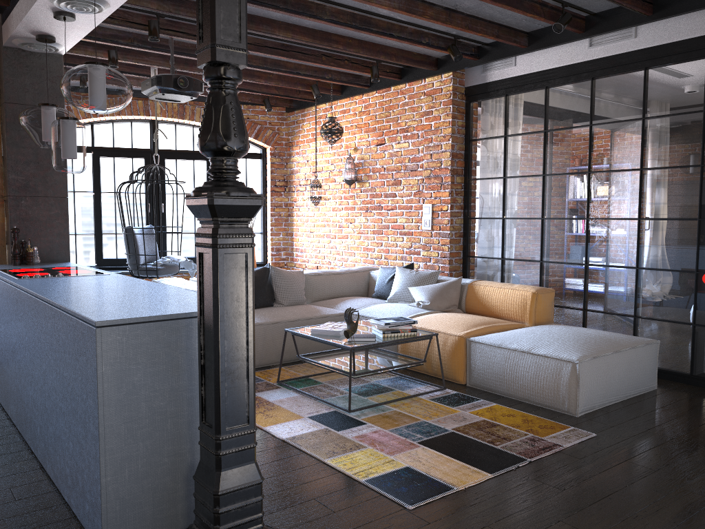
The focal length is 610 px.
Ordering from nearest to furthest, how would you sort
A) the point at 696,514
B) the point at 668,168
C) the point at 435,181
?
1. the point at 696,514
2. the point at 668,168
3. the point at 435,181

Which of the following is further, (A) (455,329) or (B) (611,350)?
(A) (455,329)

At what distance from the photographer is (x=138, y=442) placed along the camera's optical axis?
7.16ft

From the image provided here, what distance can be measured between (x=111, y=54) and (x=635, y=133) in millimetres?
4435

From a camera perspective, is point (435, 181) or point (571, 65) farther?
point (435, 181)

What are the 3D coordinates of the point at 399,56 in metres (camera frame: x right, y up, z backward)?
(0.43, 1.93, -5.56)

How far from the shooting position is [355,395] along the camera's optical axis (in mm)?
4073

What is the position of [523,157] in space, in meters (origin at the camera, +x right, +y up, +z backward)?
(1.53, 0.99, -5.45)

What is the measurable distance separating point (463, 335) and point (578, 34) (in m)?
2.49

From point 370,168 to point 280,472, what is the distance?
14.7 feet

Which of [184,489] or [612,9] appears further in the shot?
[612,9]

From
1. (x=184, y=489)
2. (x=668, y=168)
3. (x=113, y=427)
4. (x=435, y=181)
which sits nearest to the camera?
(x=113, y=427)

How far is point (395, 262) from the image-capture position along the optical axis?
656cm

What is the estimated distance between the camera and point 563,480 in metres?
2.79

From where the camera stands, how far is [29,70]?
4499mm

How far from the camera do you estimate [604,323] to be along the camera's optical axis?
16.1 ft

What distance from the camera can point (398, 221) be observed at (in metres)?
6.49

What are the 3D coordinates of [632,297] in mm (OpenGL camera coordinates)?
(2164, -228, -4722)

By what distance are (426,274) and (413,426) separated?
2312 millimetres

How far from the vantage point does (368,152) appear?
6.82 metres

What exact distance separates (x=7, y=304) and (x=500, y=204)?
408 centimetres

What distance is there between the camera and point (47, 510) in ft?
8.17

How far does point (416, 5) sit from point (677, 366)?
3216mm
